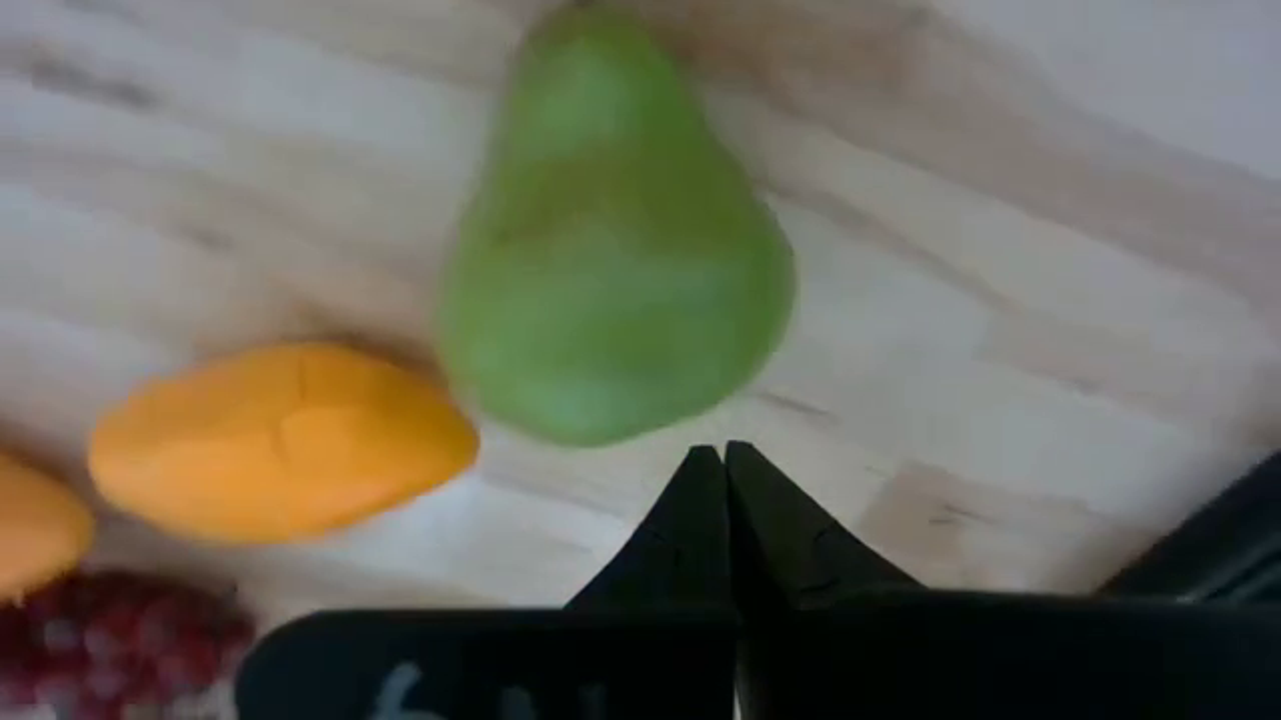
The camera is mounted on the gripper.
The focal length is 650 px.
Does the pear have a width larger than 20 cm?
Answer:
no
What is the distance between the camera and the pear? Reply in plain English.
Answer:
From the lens, the pear is about 11 cm away.
